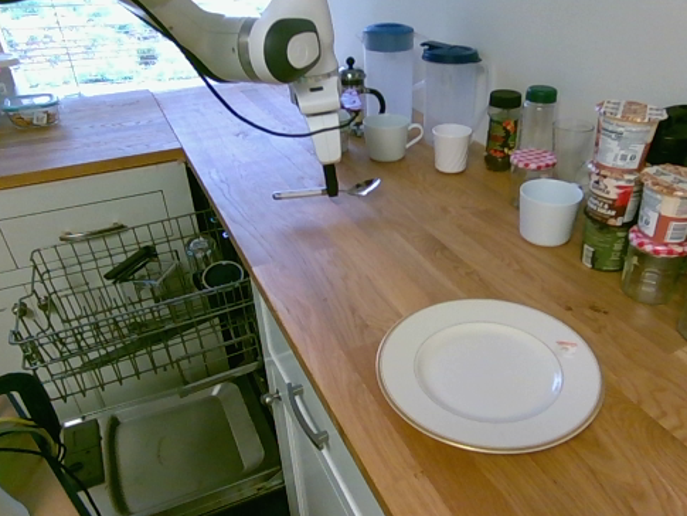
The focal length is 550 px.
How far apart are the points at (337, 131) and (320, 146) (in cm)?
3.6
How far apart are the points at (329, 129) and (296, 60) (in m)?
0.114
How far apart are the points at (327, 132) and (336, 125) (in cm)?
1.7
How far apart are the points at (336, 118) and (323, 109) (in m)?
0.023
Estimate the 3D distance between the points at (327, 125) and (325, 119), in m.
0.009
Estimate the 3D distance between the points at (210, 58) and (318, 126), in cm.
17.8
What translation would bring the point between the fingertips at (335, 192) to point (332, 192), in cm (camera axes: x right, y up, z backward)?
-0.4, -0.2, 1.2
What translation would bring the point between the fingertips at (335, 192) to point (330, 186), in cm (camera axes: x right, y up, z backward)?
-0.5, 0.7, 2.1
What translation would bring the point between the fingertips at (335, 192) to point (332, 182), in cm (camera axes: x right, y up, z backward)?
-0.2, 1.4, 2.6
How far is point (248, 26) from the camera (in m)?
0.759
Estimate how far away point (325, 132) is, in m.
0.852
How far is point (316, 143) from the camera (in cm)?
85.7
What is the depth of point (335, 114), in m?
0.852
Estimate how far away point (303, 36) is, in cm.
77.7
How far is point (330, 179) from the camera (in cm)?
98.3
